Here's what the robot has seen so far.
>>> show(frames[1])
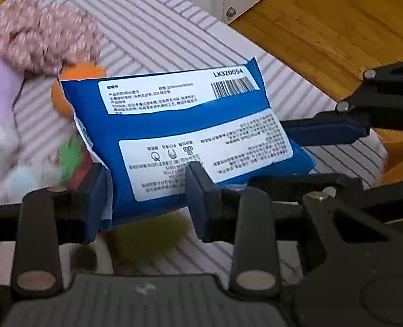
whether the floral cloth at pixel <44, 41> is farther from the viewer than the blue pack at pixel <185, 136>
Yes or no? Yes
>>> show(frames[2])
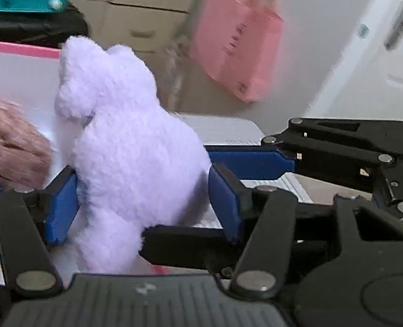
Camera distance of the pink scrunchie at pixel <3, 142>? 11.0 inches
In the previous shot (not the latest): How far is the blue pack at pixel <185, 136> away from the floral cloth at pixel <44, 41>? 6.6 inches
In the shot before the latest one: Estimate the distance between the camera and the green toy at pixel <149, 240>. 9.4 inches
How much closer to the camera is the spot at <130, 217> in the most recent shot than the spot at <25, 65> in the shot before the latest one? 5.5 inches
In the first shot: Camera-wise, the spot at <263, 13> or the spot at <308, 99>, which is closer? The spot at <308, 99>
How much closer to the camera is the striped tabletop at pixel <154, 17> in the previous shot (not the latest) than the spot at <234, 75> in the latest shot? 30.0 inches
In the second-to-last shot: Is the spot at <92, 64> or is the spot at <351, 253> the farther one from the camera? The spot at <92, 64>
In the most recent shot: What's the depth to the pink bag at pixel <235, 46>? 43.4 inches
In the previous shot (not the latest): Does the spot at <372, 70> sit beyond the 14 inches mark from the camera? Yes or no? No
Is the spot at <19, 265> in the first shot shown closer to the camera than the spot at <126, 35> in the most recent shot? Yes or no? Yes
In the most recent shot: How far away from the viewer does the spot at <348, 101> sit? 41.9 inches
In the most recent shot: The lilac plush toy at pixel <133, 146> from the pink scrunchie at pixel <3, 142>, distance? 8.2 inches
